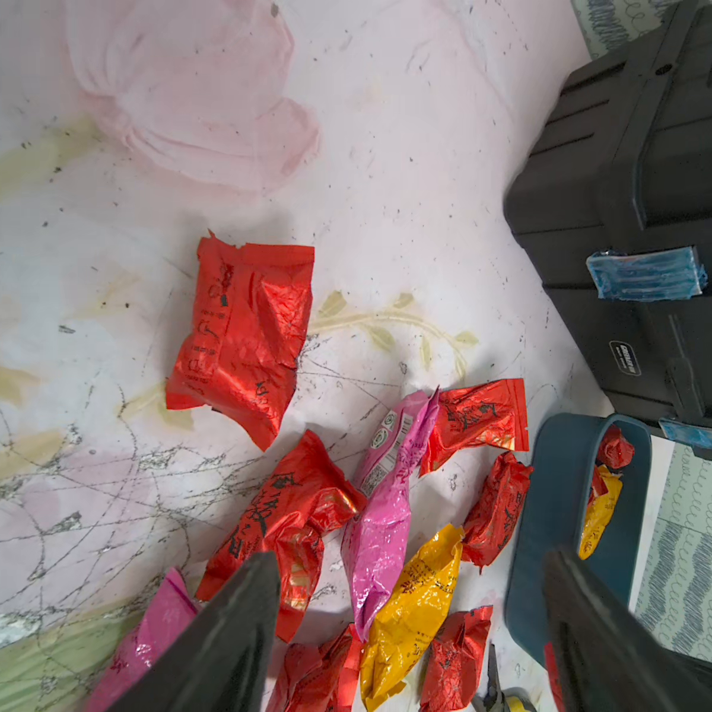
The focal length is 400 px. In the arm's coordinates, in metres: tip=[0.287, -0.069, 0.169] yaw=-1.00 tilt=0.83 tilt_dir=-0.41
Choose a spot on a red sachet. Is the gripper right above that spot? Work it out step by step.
Red sachet: pixel (235, 366)
Spot straight below the gripper: (214, 441)
Error right in the image: about -0.001 m
Error up in the image: about 0.039 m
Image right, in the arm's axes = (cos(yaw), sin(yaw)) = (cos(-1.00), sin(-1.00)) = (0.540, -0.841)
Image up, in the arm's axes = (-sin(yaw), cos(yaw)) = (0.841, 0.540)
Move = error right * image right + error up * image up = -0.001 * (0.540, -0.841) + 0.039 * (0.841, 0.540) = (0.032, 0.022) m
New position = tip + move = (0.287, -0.069) + (0.032, 0.022) = (0.319, -0.047) m
Length of the move = sqrt(0.032^2 + 0.022^2) = 0.039 m
Lined up (within 0.02 m)? 0.039 >= 0.02, so no
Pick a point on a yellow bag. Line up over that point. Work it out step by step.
Yellow bag: pixel (409, 619)
Spot straight below the gripper: (214, 441)
Error right in the image: about 0.111 m
Error up in the image: about -0.128 m
Image right, in the arm's axes = (cos(yaw), sin(yaw)) = (cos(-1.00), sin(-1.00)) = (0.540, -0.841)
Image up, in the arm's axes = (-sin(yaw), cos(yaw)) = (0.841, 0.540)
Move = error right * image right + error up * image up = 0.111 * (0.540, -0.841) + (-0.128) * (0.841, 0.540) = (-0.048, -0.162) m
New position = tip + move = (0.287, -0.069) + (-0.048, -0.162) = (0.239, -0.231) m
Length of the move = sqrt((-0.048)^2 + (-0.162)^2) = 0.169 m
Already lined up (within 0.02 m)? 0.169 >= 0.02, so no
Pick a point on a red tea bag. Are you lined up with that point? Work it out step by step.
Red tea bag: pixel (492, 517)
Spot straight below the gripper: (214, 441)
Error right in the image: about 0.196 m
Error up in the image: about -0.088 m
Image right, in the arm's axes = (cos(yaw), sin(yaw)) = (cos(-1.00), sin(-1.00)) = (0.540, -0.841)
Image up, in the arm's axes = (-sin(yaw), cos(yaw)) = (0.841, 0.540)
Move = error right * image right + error up * image up = 0.196 * (0.540, -0.841) + (-0.088) * (0.841, 0.540) = (0.032, -0.212) m
New position = tip + move = (0.287, -0.069) + (0.032, -0.212) = (0.319, -0.281) m
Length of the move = sqrt(0.032^2 + (-0.212)^2) = 0.214 m
Lined up (within 0.02 m)? 0.214 >= 0.02, so no
